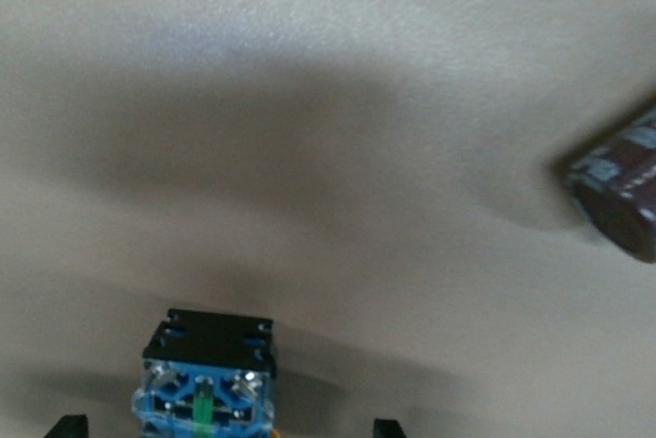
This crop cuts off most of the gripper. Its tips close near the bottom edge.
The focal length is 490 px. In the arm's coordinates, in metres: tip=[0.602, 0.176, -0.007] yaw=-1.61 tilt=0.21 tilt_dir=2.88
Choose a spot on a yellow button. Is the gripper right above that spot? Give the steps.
Yellow button: pixel (203, 422)
Where the gripper would land: (235, 429)
Error right in the image ~ -0.005 m
Error up in the image ~ 0.027 m
Image right, in the arm's axes = (cos(yaw), sin(yaw)) = (cos(-1.61), sin(-1.61)) = (-0.039, -0.999)
Image up, in the arm's axes = (-sin(yaw), cos(yaw)) = (0.999, -0.039)
Move = error right * image right + error up * image up = -0.005 * (-0.039, -0.999) + 0.027 * (0.999, -0.039) = (0.027, 0.004) m
New position = tip + move = (0.602, 0.176) + (0.027, 0.004) = (0.629, 0.180) m
Distance to move = sqrt(0.027**2 + 0.004**2) = 0.027 m
Lined up (within 0.02 m)? 0.027 >= 0.02, so no
